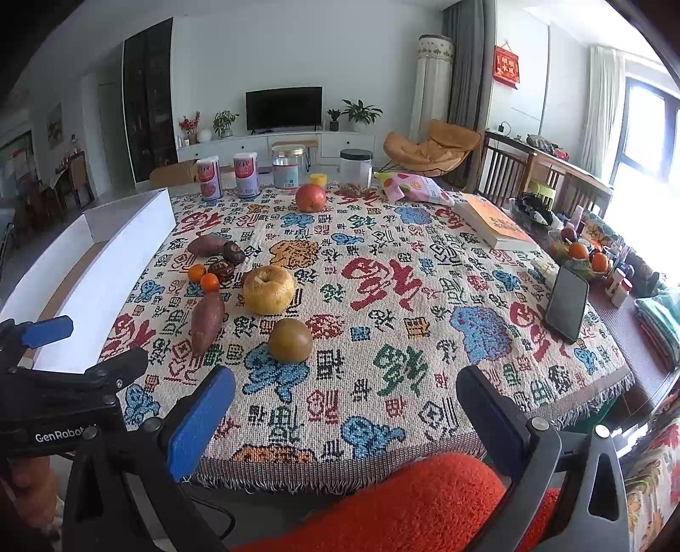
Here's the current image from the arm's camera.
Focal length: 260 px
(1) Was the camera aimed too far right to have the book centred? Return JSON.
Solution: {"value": "no"}
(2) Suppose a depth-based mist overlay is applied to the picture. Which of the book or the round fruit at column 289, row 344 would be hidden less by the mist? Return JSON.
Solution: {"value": "the round fruit"}
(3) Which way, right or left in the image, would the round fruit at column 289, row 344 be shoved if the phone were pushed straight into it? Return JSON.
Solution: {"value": "left"}
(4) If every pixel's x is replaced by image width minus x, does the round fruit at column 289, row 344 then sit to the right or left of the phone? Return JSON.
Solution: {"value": "right"}
